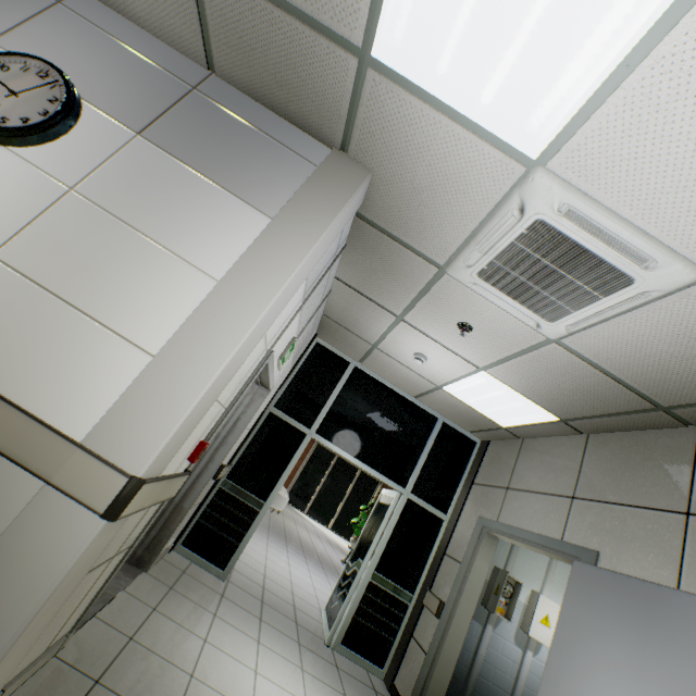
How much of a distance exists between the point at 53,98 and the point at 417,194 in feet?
6.94

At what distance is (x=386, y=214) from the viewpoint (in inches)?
98.3

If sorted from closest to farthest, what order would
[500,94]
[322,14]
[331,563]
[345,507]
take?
[500,94], [322,14], [331,563], [345,507]

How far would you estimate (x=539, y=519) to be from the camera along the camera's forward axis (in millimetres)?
3504

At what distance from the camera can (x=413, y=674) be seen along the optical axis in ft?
12.7

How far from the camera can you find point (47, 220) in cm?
178

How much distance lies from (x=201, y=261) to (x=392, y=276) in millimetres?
1690

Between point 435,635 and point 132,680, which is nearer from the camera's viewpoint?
point 132,680

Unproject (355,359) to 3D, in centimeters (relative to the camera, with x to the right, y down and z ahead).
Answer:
(11, 17, 530)

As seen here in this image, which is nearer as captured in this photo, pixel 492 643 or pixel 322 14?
pixel 322 14

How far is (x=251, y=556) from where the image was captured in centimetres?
578

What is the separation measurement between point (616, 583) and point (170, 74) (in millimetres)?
4428

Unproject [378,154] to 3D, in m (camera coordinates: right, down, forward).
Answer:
(0.19, -1.18, 2.12)

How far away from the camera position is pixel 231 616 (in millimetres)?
3543

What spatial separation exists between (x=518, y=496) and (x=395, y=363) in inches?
82.4

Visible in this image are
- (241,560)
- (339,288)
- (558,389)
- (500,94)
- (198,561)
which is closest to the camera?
(500,94)

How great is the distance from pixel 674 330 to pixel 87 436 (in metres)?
3.16

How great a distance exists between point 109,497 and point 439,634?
3.98 metres

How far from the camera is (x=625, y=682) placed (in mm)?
1974

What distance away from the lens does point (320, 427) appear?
4.99 m

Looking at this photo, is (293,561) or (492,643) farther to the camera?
(293,561)

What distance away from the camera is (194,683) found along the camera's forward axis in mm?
2393

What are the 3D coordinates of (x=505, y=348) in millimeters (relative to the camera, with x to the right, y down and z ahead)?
(1395, 5, 3090)
